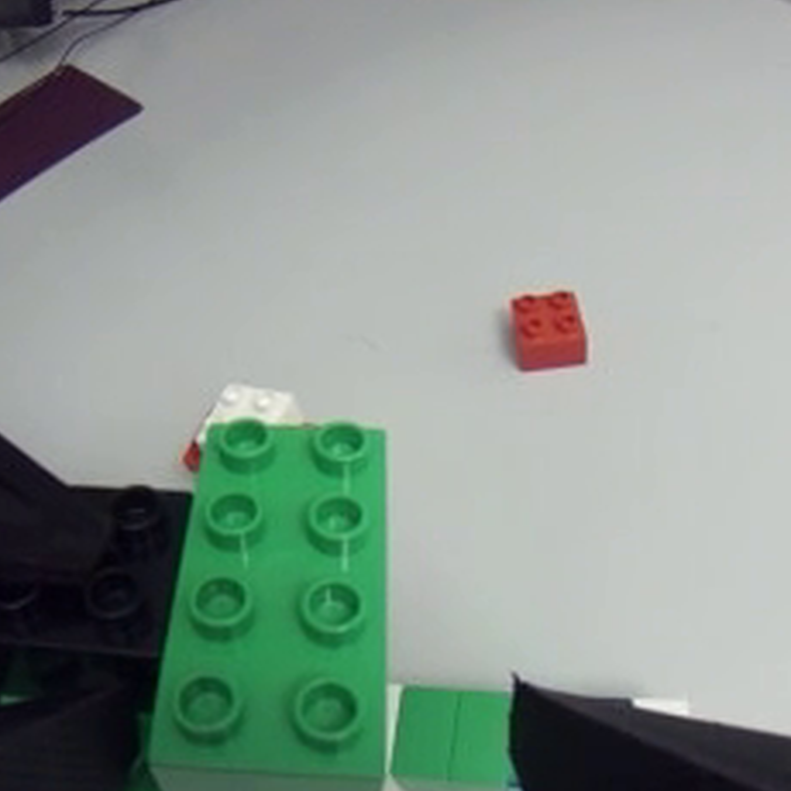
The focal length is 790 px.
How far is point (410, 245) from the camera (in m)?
0.424
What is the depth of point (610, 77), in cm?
48.6
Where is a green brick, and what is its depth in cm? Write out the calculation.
Position in the image: (269, 717)
Edges: (174, 616), (384, 623)
Span in pixels = √((384 − 174)² + (623 − 616)²) = 210 px
Physical span ≈ 2.9 cm
Depth = focal length × physical span ÷ span in pixels = 790 × 2.9 ÷ 210 = 10.9 cm
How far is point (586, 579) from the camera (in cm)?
29.3
